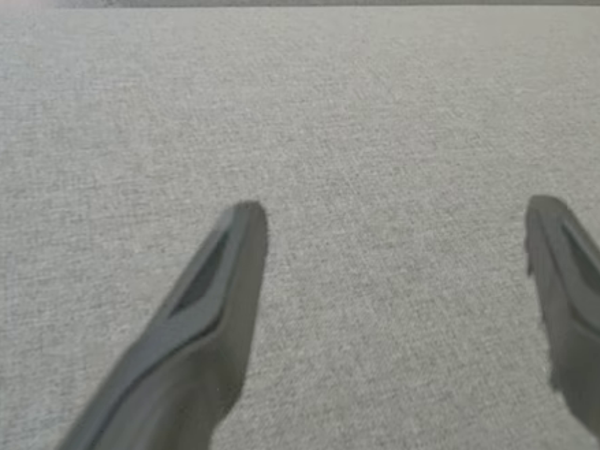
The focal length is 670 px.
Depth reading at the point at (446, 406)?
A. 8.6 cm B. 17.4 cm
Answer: B
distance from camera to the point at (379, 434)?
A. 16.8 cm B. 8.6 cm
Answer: A
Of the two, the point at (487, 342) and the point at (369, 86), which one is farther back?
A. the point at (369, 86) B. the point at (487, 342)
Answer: A
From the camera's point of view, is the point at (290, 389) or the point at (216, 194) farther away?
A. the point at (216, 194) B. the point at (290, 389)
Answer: A
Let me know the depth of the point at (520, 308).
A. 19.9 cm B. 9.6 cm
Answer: A
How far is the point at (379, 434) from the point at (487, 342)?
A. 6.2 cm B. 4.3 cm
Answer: B
